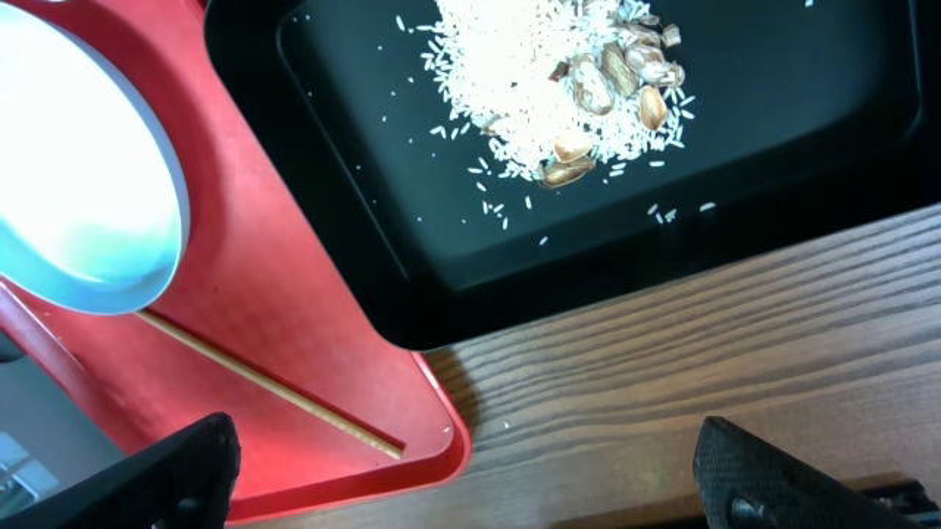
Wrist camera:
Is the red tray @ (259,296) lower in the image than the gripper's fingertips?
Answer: No.
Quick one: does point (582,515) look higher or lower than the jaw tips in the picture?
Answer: In the picture, point (582,515) appears lower than the jaw tips.
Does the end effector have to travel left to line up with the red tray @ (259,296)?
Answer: Yes.
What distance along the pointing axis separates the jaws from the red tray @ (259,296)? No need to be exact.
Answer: That'd be 20cm.
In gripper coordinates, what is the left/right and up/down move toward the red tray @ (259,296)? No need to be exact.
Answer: Move 13cm left and 8cm down.
